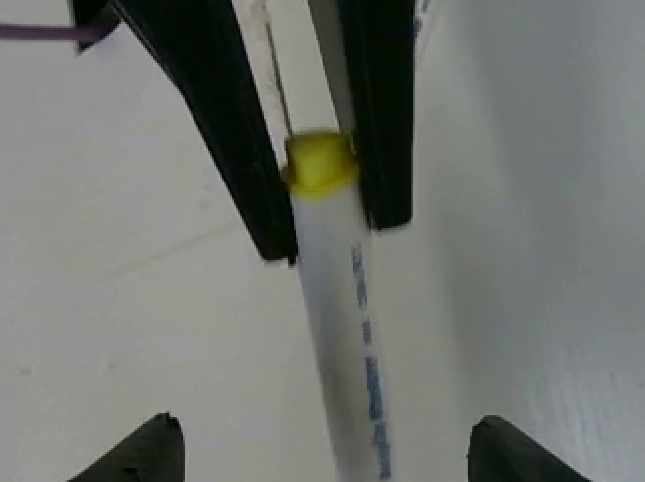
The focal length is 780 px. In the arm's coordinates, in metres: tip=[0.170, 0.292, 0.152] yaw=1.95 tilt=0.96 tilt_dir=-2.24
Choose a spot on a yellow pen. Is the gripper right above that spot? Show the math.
Yellow pen: at (334, 235)
Going straight down, the gripper lands at: (597, 351)
Offset right in the image ~ 0.016 m (measured in the arm's xy plane; from this camera angle, the point appears left of the landing spot)
Offset up in the image ~ 0.037 m
Image right, in the arm's axes = (cos(yaw), sin(yaw)) = (cos(1.95), sin(1.95)) = (-0.370, 0.929)
Image up, in the arm's axes = (-sin(yaw), cos(yaw)) = (-0.929, -0.370)
Move = offset right * image right + offset up * image up = 0.016 * (-0.370, 0.929) + 0.037 * (-0.929, -0.370) = (-0.040, 0.001) m
Goal = tip + move = (0.170, 0.292) + (-0.040, 0.001) = (0.130, 0.293) m
Length of the move = sqrt((-0.040)**2 + 0.001**2) = 0.040 m
Lined up (within 0.02 m)? 0.040 >= 0.02, so no
